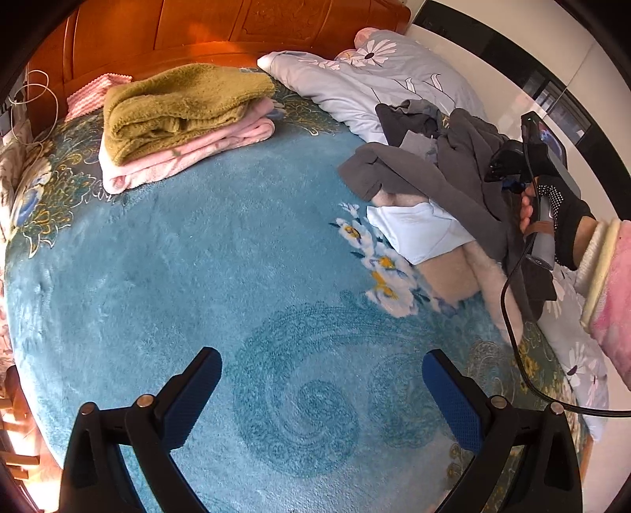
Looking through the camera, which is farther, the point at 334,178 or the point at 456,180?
the point at 334,178

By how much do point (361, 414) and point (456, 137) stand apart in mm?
461

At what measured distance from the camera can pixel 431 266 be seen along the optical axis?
31.2 centimetres

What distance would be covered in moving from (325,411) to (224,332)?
12.0 cm

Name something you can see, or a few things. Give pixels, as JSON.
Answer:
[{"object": "wooden headboard", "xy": [196, 28]}]

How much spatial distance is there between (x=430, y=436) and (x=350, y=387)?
4.77 inches

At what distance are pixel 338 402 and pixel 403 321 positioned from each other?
13.1 centimetres

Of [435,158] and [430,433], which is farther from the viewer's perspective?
[435,158]

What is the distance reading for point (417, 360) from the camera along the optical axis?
0.857ft

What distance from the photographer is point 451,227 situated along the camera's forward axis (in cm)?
28.3

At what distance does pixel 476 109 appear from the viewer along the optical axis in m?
0.61

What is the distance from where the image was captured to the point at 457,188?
292mm

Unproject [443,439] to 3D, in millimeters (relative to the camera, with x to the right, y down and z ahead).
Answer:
(147, 193, 212)

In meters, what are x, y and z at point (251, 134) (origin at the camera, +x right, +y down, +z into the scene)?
(-0.115, -0.241, 0.347)

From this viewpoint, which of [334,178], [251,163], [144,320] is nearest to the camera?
[144,320]

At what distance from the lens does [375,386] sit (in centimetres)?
22.9

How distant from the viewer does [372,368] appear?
0.24 m

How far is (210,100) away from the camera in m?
0.25
